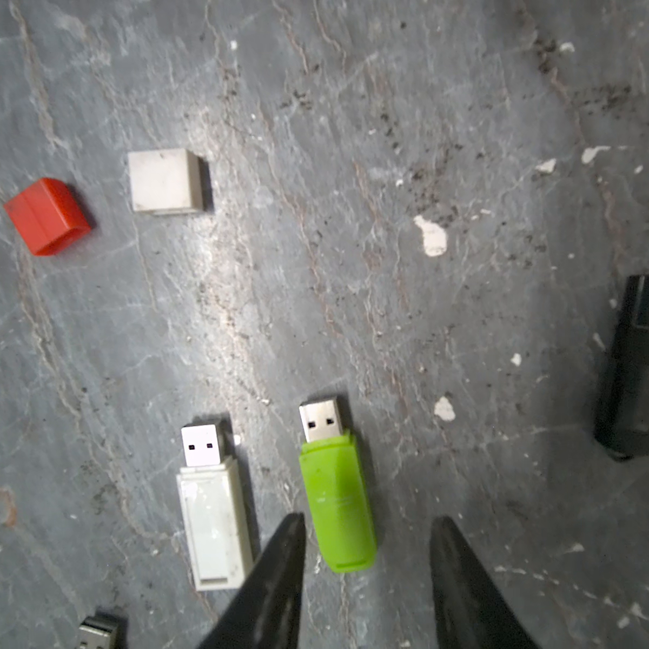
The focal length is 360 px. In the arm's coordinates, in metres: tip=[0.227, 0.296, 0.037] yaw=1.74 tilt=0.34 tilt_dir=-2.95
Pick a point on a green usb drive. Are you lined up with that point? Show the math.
Green usb drive: at (333, 495)
Where the gripper would land: (377, 472)
Offset right in the image ≈ -0.014 m
Offset up in the image ≈ -0.003 m
Image right, in the arm's axes = (cos(yaw), sin(yaw)) = (cos(1.74), sin(1.74)) = (-0.168, 0.986)
Image up, in the arm's axes = (-sin(yaw), cos(yaw)) = (-0.986, -0.168)
Move = offset right · image right + offset up · image up = -0.014 · (-0.168, 0.986) + (-0.003) · (-0.986, -0.168) = (0.005, -0.013) m
New position = tip + move = (0.227, 0.296) + (0.005, -0.013) = (0.232, 0.283) m
Length of the move = √(0.005² + (-0.013)²) = 0.014 m
Lined up (within 0.02 m)? 0.014 < 0.02, so yes
